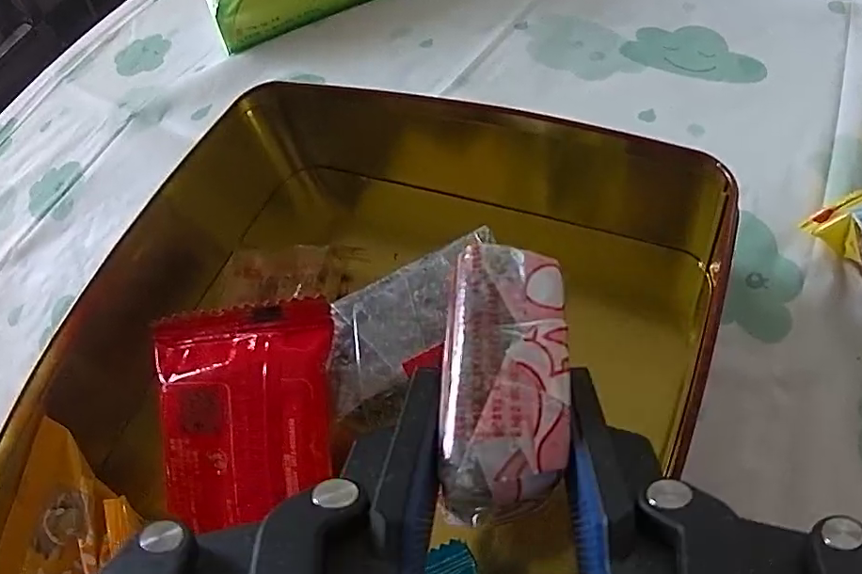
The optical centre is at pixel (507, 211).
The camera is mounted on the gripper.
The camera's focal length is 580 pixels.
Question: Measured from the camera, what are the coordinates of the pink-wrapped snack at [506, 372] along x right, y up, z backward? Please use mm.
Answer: [2, -25, -101]

